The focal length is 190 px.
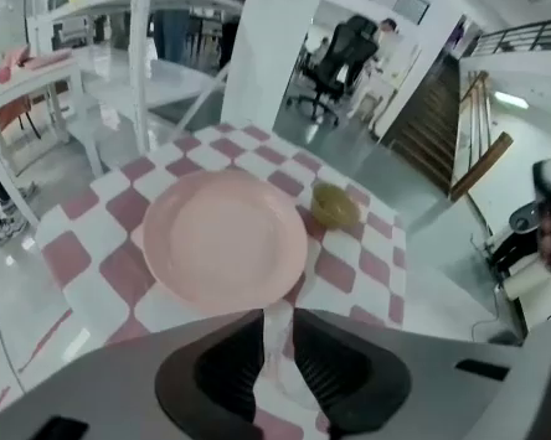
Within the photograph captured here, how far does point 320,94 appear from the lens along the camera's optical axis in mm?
1862

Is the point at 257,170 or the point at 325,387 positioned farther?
the point at 257,170

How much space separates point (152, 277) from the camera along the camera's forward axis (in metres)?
0.220

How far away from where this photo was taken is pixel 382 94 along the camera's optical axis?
2.219m

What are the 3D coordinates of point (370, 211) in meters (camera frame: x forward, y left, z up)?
(0.476, -0.258, 0.024)

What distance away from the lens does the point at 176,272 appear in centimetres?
22.6

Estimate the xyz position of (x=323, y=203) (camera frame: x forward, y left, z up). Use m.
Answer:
(0.411, -0.107, 0.036)

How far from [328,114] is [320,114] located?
0.179 meters

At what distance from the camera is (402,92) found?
5.950 feet

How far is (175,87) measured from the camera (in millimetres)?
699

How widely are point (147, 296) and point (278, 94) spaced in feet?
3.368

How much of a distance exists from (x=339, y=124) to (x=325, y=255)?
7.686 feet

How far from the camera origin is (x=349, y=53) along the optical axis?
1.340 meters

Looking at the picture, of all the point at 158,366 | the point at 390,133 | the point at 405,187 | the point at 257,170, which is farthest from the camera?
the point at 390,133

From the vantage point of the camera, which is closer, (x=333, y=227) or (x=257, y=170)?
(x=333, y=227)

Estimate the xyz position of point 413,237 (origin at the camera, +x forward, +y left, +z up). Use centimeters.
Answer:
(126.6, -108.1, -13.7)

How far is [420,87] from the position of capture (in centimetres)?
158.1

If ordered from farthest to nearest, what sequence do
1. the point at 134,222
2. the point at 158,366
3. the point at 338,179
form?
1. the point at 338,179
2. the point at 134,222
3. the point at 158,366

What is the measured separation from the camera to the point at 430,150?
227.0 centimetres

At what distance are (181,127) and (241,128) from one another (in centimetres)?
42.5

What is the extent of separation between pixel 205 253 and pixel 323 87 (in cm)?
211.1

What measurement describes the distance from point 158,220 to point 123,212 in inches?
3.03

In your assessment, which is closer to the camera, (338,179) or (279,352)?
(279,352)
